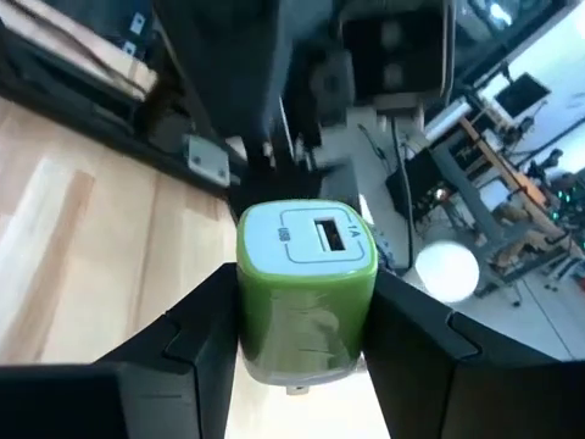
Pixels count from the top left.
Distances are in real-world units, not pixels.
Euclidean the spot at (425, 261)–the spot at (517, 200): 305.0 centimeters
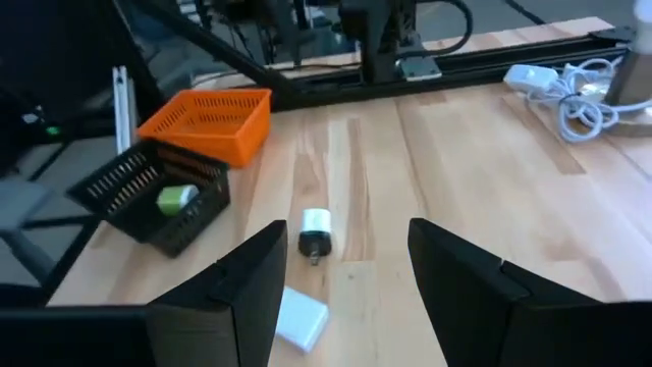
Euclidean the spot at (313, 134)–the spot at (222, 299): 40.8 centimeters
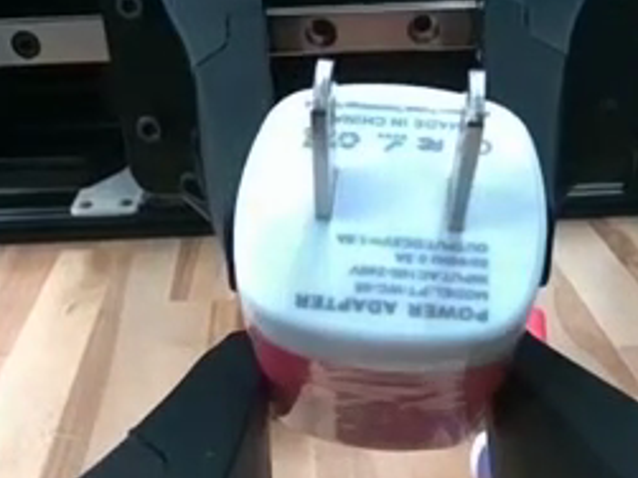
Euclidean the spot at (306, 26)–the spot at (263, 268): 9.3 centimeters
